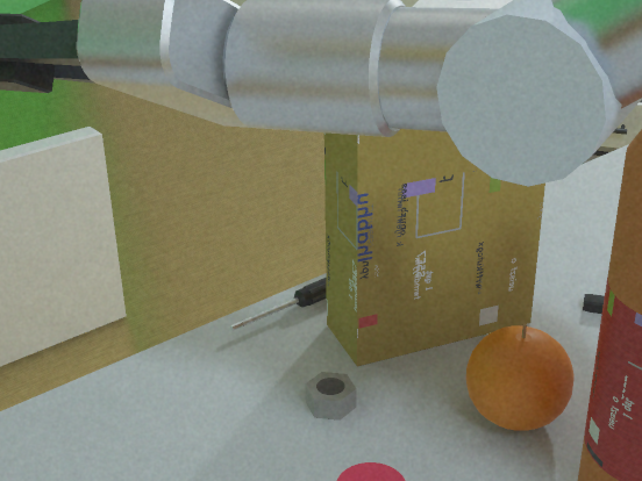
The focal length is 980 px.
The direct distance between the nut at 330,395 and the box at 422,245 works out to 128 millimetres.
The box at 422,245 appears at a camera distance of 716 millimetres.
From where the picture was taken, the nut at 330,395 is about 688 millimetres away.
Along the camera's viewing axis, pixel 201,191 is 2701 millimetres out.
The depth of pixel 297,313 is 813 millimetres.
